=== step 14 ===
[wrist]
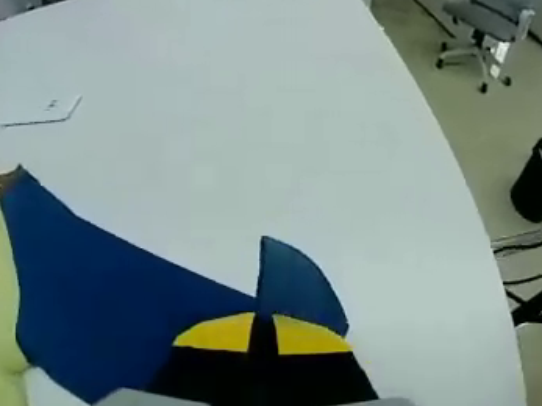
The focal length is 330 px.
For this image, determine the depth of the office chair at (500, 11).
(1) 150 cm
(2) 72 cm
1
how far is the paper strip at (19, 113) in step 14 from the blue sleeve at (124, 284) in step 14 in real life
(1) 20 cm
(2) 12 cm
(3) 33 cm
3
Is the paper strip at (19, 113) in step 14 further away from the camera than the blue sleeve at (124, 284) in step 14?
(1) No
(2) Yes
2
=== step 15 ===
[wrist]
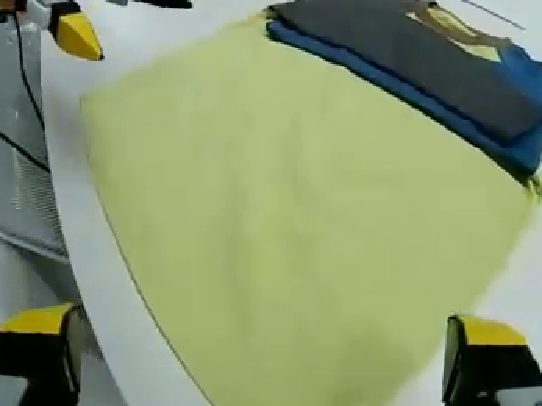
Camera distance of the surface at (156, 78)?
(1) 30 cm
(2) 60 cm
1
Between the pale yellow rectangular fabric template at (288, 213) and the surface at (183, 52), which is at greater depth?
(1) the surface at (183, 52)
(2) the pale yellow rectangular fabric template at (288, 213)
1
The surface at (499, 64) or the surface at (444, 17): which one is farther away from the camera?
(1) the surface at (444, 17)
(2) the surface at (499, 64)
1
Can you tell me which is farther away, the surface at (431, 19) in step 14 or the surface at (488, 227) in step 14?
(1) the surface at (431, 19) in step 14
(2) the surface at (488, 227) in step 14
1
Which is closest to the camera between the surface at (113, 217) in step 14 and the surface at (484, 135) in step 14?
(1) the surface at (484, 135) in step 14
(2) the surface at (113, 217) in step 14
2
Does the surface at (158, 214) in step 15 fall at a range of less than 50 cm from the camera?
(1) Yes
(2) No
1
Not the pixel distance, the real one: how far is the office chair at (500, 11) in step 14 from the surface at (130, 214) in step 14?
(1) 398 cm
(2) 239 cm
2
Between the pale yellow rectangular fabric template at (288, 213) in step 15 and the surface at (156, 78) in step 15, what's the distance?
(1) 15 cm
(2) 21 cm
2
